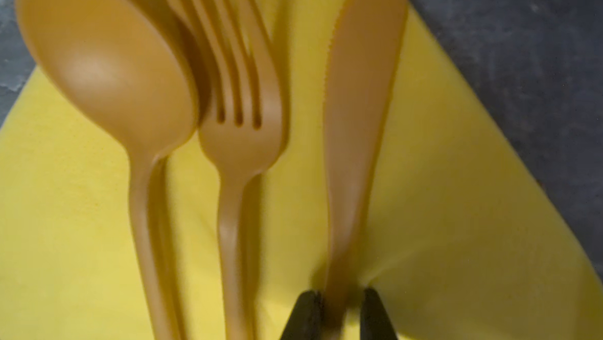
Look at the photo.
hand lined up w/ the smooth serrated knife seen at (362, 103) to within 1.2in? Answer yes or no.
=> No.
